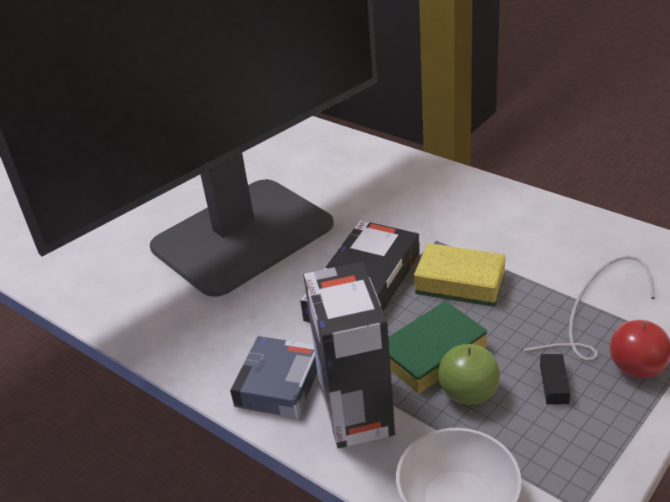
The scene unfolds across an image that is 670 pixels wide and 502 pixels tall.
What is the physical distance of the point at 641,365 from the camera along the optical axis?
0.893 metres

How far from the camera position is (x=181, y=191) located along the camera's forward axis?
1.292 m

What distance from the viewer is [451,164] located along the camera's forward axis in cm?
128.3

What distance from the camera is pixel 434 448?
851 mm

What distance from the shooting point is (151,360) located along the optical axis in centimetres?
101.5

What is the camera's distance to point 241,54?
41.26 inches

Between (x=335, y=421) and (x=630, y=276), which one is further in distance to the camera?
(x=630, y=276)

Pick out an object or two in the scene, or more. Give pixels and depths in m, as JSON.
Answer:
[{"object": "block", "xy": [554, 379], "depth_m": 0.912}, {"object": "box", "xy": [275, 377], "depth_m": 0.935}, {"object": "monitor", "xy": [172, 117], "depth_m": 1.019}]

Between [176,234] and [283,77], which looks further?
[176,234]

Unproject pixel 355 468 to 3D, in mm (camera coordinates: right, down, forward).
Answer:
(21, 221, 868)

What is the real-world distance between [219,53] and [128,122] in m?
0.141

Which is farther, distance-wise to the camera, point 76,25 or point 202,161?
point 202,161

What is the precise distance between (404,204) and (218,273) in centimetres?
28.6

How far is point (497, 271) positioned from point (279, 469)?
355 millimetres

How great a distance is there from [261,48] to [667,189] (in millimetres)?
1672

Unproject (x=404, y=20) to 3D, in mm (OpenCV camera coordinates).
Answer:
(199, -663, 2452)

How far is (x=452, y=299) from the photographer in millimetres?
1047

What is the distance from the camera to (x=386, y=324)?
2.603ft
